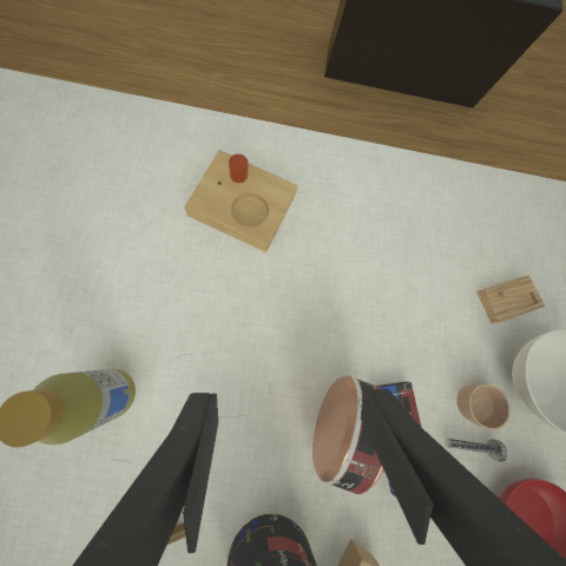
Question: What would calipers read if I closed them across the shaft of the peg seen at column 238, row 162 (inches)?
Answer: 0.8

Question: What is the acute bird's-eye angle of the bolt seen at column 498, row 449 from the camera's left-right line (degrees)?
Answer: 8

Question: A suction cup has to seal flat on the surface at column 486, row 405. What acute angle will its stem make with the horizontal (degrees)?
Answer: 88

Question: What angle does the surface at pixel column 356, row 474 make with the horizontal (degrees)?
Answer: 33

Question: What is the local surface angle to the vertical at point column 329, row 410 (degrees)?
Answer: 0

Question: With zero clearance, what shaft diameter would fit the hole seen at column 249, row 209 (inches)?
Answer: 1.6

